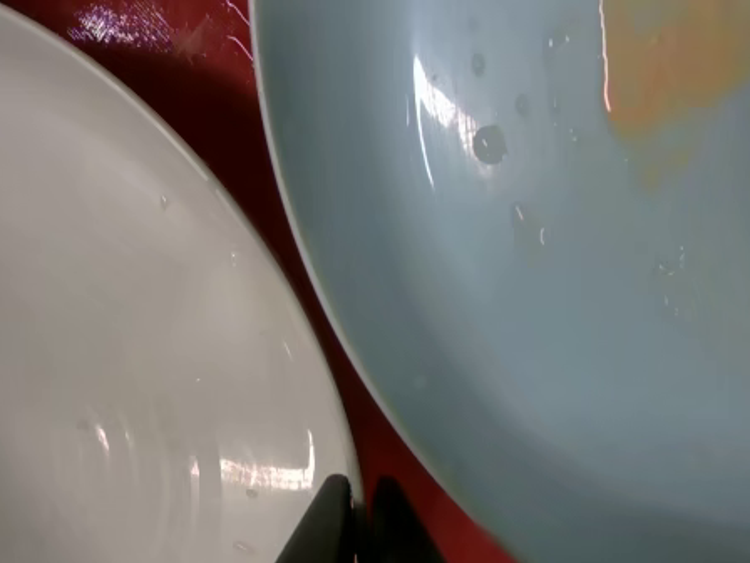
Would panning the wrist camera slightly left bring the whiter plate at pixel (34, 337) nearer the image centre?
Yes

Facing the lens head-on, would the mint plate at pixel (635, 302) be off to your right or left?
Left

